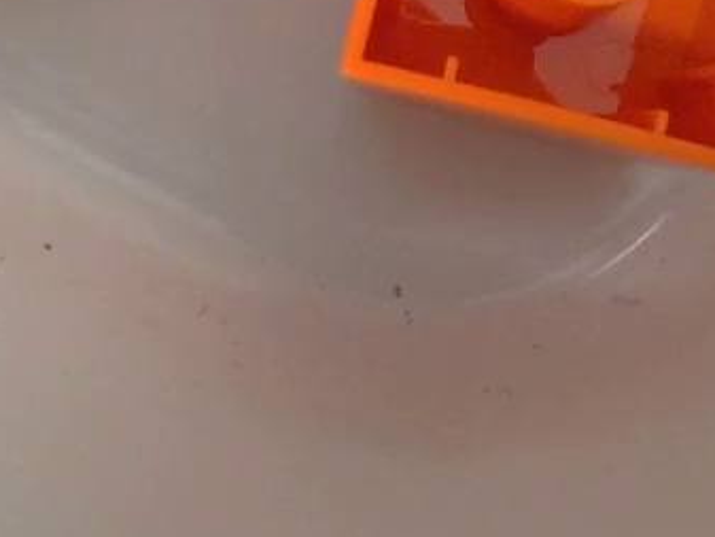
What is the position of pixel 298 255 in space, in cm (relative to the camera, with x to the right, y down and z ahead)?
(-0.6, -0.1, 8.6)

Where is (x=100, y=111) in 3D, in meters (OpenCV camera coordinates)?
(-0.026, -0.016, 0.084)

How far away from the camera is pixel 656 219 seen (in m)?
0.085

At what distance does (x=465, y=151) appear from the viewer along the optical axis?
0.084 m

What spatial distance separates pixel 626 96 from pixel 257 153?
0.037 meters

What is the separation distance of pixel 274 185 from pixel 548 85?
29 mm

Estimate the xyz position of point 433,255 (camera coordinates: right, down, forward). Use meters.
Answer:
(0.008, -0.001, 0.086)

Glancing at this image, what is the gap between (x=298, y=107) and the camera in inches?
3.30

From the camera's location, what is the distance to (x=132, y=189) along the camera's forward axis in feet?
0.279

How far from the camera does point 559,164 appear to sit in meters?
0.084

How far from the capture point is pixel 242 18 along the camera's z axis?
0.270ft

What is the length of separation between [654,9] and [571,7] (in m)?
0.017

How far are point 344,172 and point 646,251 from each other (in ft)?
0.105

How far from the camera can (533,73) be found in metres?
0.080

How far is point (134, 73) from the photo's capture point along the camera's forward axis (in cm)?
8.4

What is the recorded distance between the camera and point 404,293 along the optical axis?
0.086m
